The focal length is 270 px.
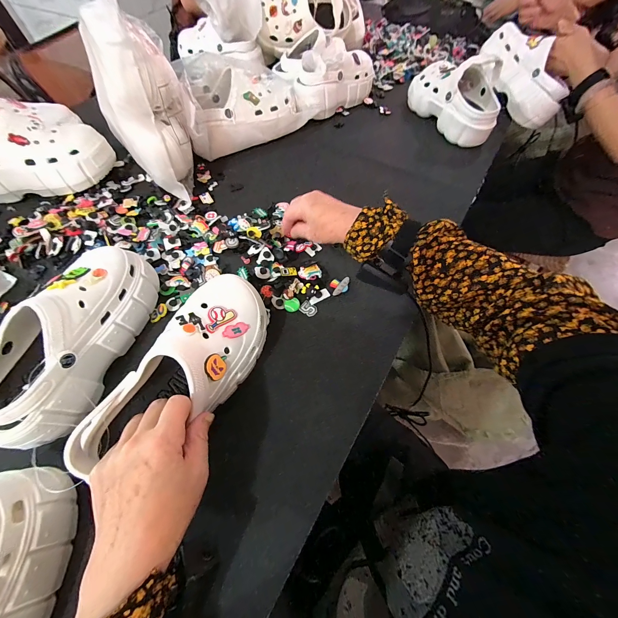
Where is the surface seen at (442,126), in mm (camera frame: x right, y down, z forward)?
(310, -423, 617)

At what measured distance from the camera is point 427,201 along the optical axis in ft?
1.76

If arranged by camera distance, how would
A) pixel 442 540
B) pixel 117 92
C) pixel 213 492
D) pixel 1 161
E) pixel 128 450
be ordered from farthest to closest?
pixel 1 161 → pixel 117 92 → pixel 213 492 → pixel 442 540 → pixel 128 450

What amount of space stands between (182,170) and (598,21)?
6.702 feet

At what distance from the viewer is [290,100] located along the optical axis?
596 millimetres

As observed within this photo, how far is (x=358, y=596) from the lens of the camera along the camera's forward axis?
0.857 ft

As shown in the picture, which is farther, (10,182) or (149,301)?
(10,182)

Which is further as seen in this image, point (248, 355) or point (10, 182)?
point (10, 182)

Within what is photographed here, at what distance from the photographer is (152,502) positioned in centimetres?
18.2

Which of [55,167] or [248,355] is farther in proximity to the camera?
[55,167]

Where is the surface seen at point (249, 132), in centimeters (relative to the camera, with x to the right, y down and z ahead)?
(-12.8, -38.2, 57.5)

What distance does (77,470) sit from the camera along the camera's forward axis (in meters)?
0.21

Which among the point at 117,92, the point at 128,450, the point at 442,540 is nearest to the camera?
the point at 128,450

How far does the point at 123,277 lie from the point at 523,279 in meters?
0.46

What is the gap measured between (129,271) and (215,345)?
18.4 cm

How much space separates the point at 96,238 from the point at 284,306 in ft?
1.16

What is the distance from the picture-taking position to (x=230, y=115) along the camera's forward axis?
54.5 centimetres

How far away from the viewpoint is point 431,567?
0.730 feet

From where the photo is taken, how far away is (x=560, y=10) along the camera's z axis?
64.4 cm

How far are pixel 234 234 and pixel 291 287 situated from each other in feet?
0.49

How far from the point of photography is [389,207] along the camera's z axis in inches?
12.63

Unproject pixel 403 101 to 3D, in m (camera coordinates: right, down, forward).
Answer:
(0.252, -0.554, 0.708)

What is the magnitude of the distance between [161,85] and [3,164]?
33.7 centimetres
